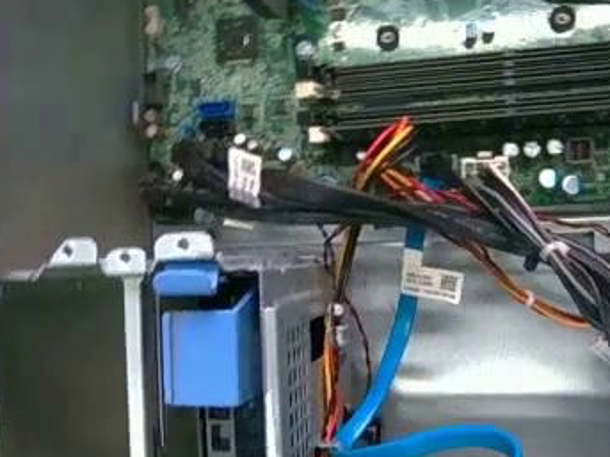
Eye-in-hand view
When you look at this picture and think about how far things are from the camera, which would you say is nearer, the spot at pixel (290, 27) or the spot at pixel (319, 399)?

The spot at pixel (319, 399).

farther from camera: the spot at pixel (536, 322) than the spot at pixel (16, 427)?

Yes.

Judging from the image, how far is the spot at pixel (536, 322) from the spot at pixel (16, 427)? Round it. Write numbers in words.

Nine inches.

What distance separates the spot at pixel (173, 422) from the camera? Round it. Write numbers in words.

Eight inches.

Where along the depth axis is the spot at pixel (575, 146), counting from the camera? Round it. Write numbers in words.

Twelve inches.

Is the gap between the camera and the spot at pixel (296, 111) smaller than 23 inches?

Yes.

